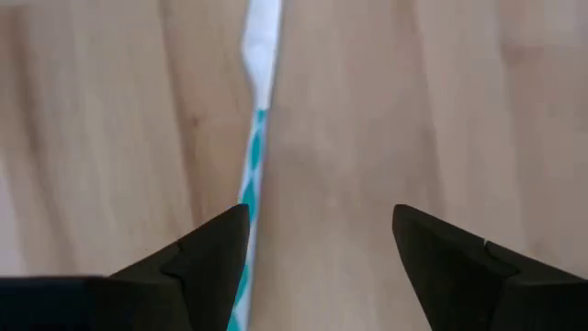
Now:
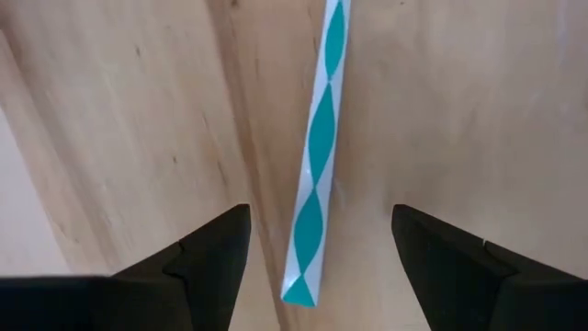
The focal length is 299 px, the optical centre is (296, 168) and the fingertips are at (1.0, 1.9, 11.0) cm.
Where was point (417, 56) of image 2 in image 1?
[308, 158]
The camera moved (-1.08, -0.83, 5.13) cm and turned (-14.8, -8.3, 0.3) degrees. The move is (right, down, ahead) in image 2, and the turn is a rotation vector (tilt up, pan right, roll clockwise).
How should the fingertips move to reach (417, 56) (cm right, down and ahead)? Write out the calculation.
Same point in image 1: (308, 158)
Lens distortion: small
With the camera's turn undone = (308, 158) rotated by (14.8, 8.3, -0.3) degrees = (353, 77)
Shift in x = 353 − 417 = -64 px
Pixels from centre = 353 − 296 = 57 px
Depth = (focal length × move right − pixels from centre × move ahead) / shift = (299 × (-1.08) − 57 × 5.13) / (-64) = (-322.92 − 292.41) / (-64) = -615.33 / (-64) = 9.6 cm
Right of the camera = (x − centre x) × depth / focal length = (417 − 296) × 9.6 / 299 = 3.9 cm
Down from the camera = (y − centre y) × depth / focal length = (56 − 168) × 9.6 / 299 = -3.6 cm
From the fingertips = (right, down, depth) − fingertips = (3.9, -3.6, 9.6) − (1.0, 1.9, 11.0) = (2.9, -5.5, -1.4) cm
Would closing now pinch that exact spot? no
